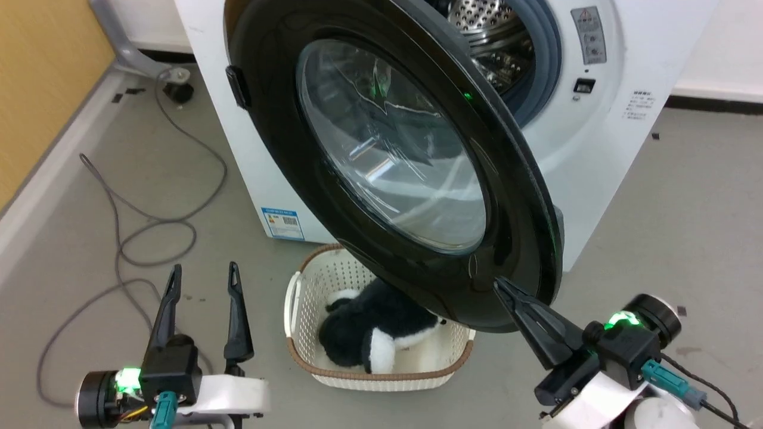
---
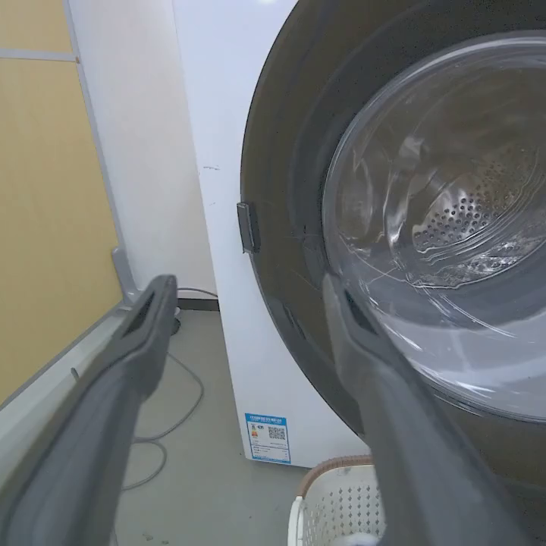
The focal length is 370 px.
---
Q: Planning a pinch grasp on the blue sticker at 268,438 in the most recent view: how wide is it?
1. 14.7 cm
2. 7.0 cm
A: 2. 7.0 cm
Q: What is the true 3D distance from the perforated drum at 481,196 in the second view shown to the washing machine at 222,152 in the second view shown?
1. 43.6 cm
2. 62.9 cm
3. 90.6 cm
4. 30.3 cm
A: 4. 30.3 cm
